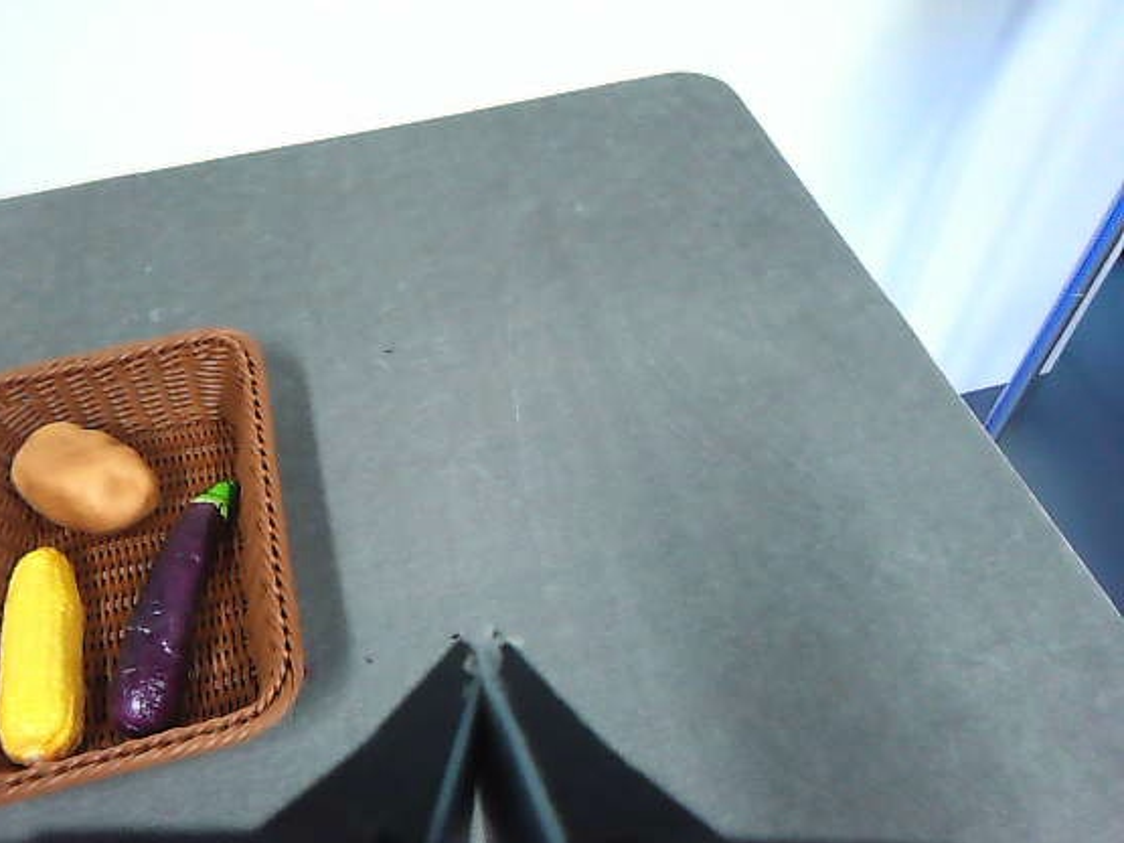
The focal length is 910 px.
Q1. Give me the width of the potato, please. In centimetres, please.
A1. 5.9

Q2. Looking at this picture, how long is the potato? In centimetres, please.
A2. 8.4

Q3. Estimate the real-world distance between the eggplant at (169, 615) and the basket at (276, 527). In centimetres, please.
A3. 7.3

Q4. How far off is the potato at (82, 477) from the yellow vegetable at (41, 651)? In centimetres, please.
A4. 10.1

